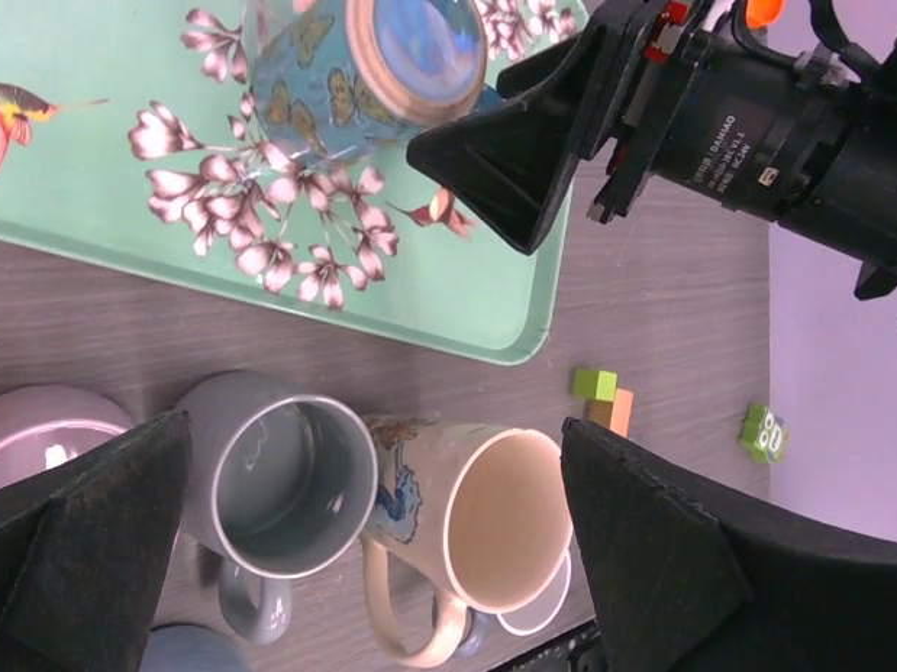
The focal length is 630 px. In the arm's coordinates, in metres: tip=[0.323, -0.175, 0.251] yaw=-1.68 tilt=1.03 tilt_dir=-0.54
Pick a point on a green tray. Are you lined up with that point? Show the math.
Green tray: pixel (139, 54)
Going straight down, the gripper lands at: (138, 390)
Gap right in the image ≈ -0.005 m
Gap up in the image ≈ 0.180 m
Image right, in the arm's axes = (cos(yaw), sin(yaw)) = (cos(-1.68), sin(-1.68)) = (-0.109, -0.994)
Image up, in the arm's axes = (-sin(yaw), cos(yaw)) = (0.994, -0.109)
Move = gap right × image right + gap up × image up = -0.005 × (-0.109, -0.994) + 0.180 × (0.994, -0.109) = (0.179, -0.015) m
New position = tip + move = (0.323, -0.175) + (0.179, -0.015) = (0.502, -0.190) m
Length of the move = √(0.179² + (-0.015)²) = 0.180 m
Lined up (within 0.02 m)? 0.180 ≥ 0.02, so no
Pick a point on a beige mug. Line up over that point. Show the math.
Beige mug: pixel (468, 517)
Going straight down, the gripper lands at: (138, 390)
Gap right in the image ≈ 0.174 m
Gap up in the image ≈ -0.079 m
Image right, in the arm's axes = (cos(yaw), sin(yaw)) = (cos(-1.68), sin(-1.68)) = (-0.109, -0.994)
Image up, in the arm's axes = (-sin(yaw), cos(yaw)) = (0.994, -0.109)
Move = gap right × image right + gap up × image up = 0.174 × (-0.109, -0.994) + (-0.079) × (0.994, -0.109) = (-0.097, -0.164) m
New position = tip + move = (0.323, -0.175) + (-0.097, -0.164) = (0.226, -0.339) m
Length of the move = √((-0.097)² + (-0.164)²) = 0.191 m
Lined up already (within 0.02 m)? 0.191 ≥ 0.02, so no
